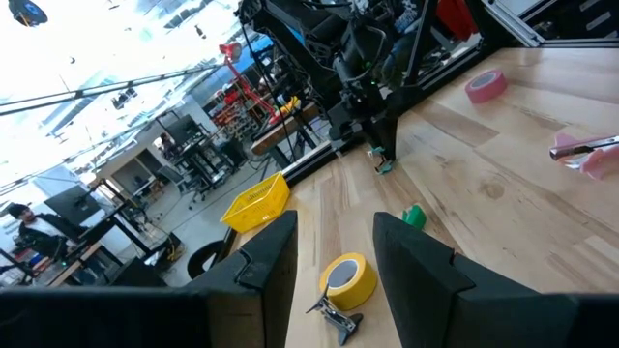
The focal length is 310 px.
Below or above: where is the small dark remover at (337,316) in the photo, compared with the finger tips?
below
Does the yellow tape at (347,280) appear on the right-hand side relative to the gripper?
yep
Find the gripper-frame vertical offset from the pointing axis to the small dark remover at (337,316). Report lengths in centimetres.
down: 19.2 cm
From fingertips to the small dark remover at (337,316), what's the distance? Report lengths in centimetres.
about 25.0 cm
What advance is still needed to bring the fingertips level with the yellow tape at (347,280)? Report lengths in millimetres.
about 186 mm
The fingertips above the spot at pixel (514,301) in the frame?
yep
